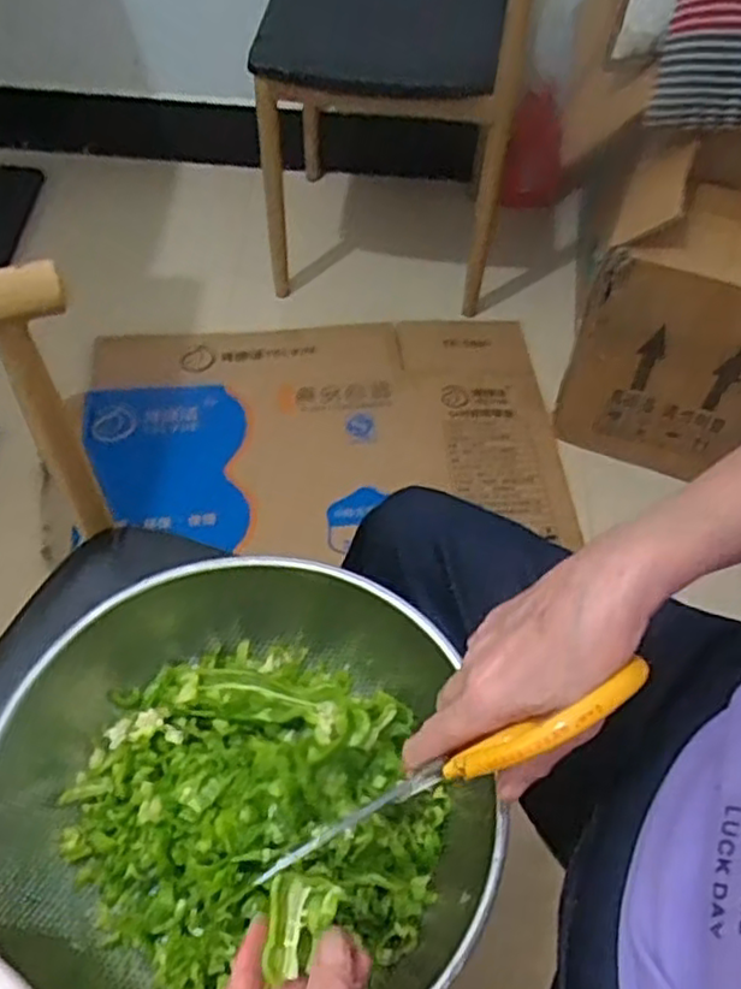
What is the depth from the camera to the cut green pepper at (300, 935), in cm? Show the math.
Opposite edges: (295, 872), (276, 988)
Actual size across the view ≈ 5.6 cm
Size in pixels = √((295 - 276)² + (988 - 872)²) = 118 px
Focal length ≈ 800 px
Distance from the camera = focal length · actual size / size in pixels = 800 · 5.6 / 118 = 38.0 cm
